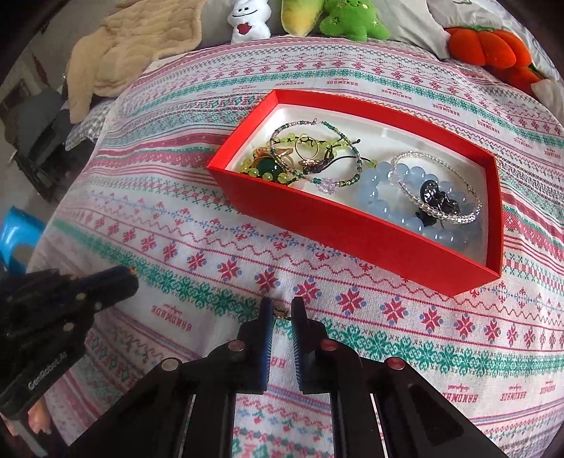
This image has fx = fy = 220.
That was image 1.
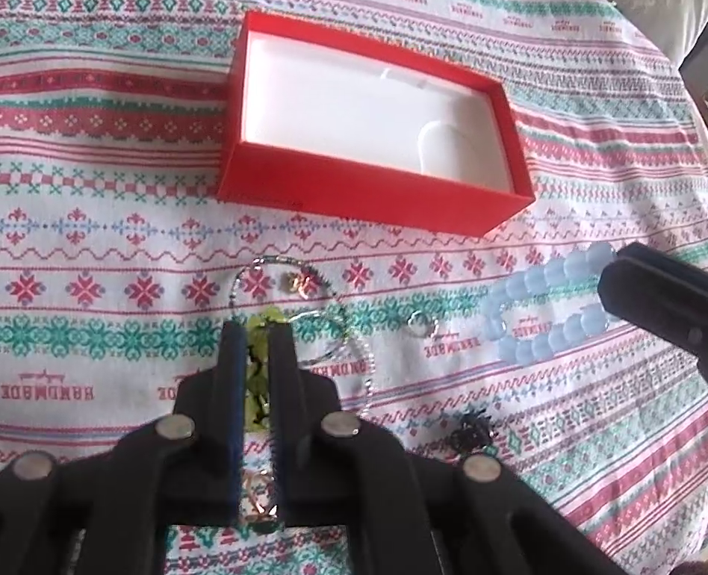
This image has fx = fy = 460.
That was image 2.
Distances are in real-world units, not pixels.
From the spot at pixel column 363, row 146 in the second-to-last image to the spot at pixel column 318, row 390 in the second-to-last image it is 5.6 inches.
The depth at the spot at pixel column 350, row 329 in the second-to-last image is 4.6 inches.
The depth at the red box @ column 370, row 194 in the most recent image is 9.5 inches.
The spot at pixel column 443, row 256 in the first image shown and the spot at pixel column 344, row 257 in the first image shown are 2.7 inches apart.
